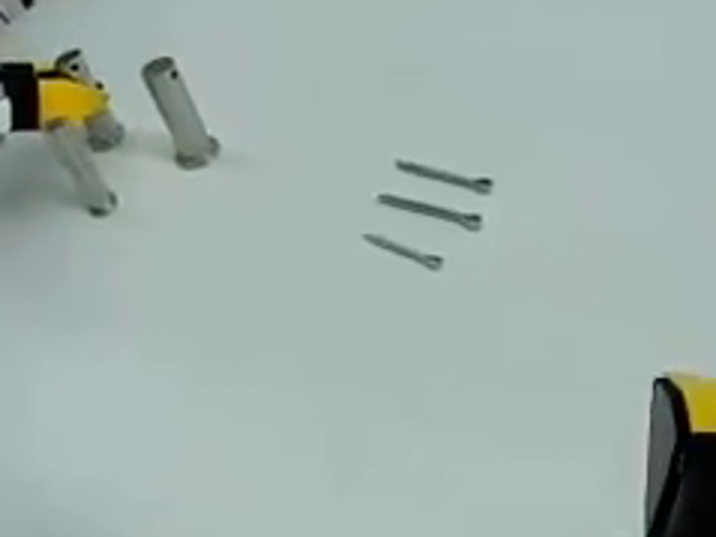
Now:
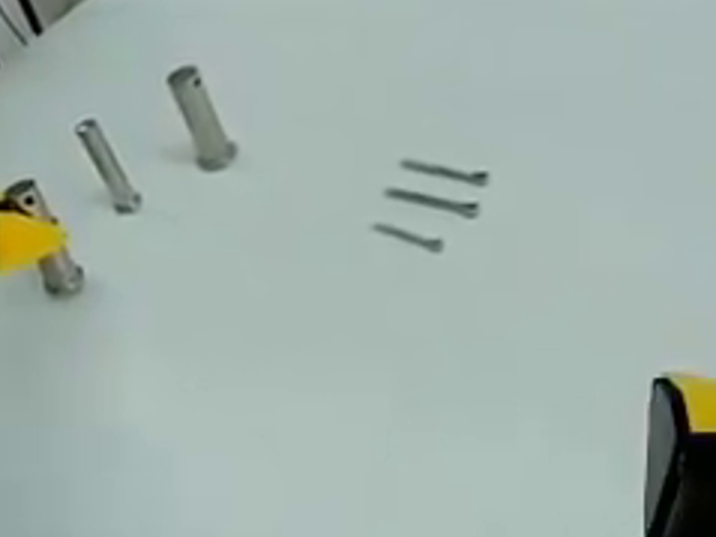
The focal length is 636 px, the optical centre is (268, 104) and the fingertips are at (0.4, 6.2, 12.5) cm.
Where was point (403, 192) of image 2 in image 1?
[399, 199]
